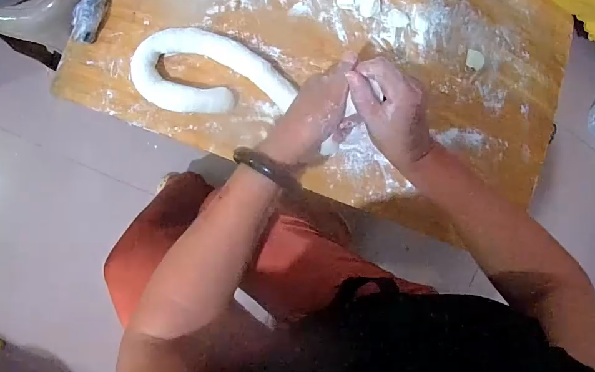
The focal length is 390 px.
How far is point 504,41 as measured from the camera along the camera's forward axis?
482mm

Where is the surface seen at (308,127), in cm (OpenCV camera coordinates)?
(1.0, -5.4, 35.5)

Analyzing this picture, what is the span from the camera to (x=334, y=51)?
0.47 m

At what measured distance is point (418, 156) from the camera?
14.75 inches

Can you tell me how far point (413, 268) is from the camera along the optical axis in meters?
0.88

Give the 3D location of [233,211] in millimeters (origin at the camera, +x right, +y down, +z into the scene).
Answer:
(-57, 22, 339)

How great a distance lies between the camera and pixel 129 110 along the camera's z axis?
18.05 inches

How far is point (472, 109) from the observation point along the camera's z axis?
1.598 feet

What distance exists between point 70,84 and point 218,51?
21.4 cm

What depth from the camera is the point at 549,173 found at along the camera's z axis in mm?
1048

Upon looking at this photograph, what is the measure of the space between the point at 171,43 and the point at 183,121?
0.327 ft

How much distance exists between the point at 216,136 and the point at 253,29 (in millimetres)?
145

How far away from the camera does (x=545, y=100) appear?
0.49 meters

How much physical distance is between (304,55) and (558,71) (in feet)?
1.31

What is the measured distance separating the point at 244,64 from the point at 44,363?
0.99 meters

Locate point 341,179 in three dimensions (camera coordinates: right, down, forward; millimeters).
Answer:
(54, -9, 477)

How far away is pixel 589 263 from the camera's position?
3.978 feet
